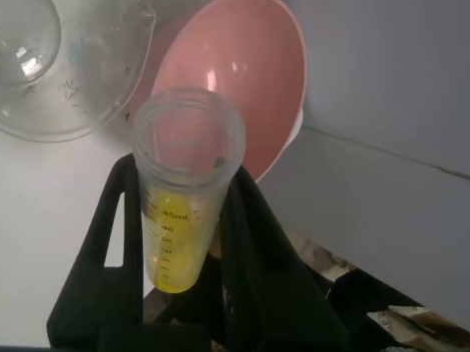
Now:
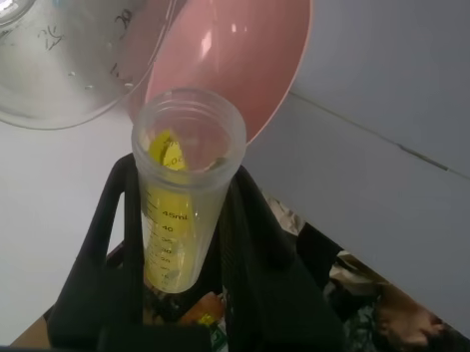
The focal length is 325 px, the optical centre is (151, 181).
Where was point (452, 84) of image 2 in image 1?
out of view
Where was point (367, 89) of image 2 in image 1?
[385, 110]
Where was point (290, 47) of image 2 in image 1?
[291, 76]
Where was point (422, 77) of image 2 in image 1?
[437, 89]
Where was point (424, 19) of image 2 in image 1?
[419, 33]
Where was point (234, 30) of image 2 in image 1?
[234, 68]
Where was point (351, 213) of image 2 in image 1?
[407, 249]
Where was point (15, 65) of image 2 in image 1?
[39, 114]
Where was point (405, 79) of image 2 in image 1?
[420, 94]
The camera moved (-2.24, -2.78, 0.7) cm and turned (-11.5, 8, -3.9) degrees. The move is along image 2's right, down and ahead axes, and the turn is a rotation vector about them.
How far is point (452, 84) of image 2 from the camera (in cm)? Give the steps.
Match in image 1: out of view, so can't triangulate
Depth by eye ≈ 24.9 cm
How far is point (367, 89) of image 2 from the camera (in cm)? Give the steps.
Match in image 1: (385, 110)
Lens distortion: small
Without the rotation = (385, 110) rotated by (11.5, -8, 3.9) degrees = (339, 62)
Shift in x = 339 - 367 = -28 px
Pixels from centre = 339 - 151 = 188 px
Depth = (focal length × move right - pixels from centre × move ahead) / shift = (325 × (-2.24) - 188 × 0.7) / (-28) = (-728 - 131.6) / (-28) = -859.6 / (-28) = 30.7 cm
